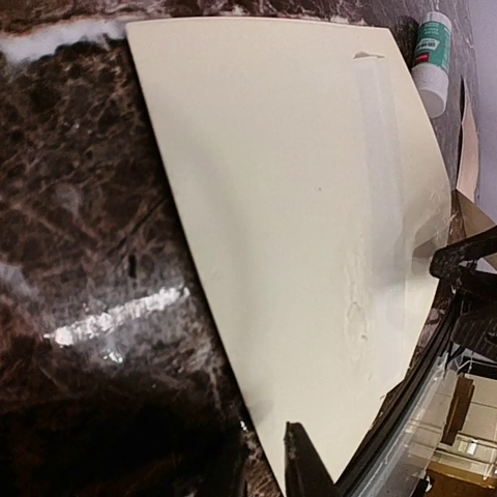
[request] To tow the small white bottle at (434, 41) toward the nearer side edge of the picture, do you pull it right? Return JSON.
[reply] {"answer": "yes"}
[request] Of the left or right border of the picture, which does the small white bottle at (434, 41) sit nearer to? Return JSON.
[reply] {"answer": "right"}
